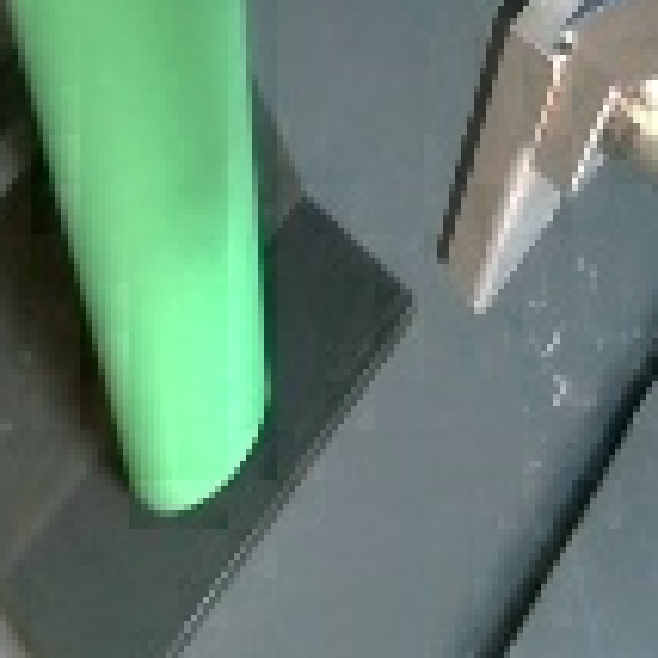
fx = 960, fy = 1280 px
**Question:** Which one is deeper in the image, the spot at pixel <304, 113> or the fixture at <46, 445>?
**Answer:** The spot at pixel <304, 113> lies farther out.

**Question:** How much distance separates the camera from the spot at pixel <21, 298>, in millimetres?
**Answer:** Its depth is about 227 mm.

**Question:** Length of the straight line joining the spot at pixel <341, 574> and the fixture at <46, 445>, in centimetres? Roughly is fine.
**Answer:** About 11 cm.

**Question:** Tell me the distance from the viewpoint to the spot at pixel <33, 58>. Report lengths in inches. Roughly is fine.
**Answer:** Close to 6 in.

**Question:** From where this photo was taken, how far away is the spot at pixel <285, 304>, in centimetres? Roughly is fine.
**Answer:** Somewhere near 27 cm.

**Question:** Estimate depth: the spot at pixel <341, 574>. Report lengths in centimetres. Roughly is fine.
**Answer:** 31 cm or so.

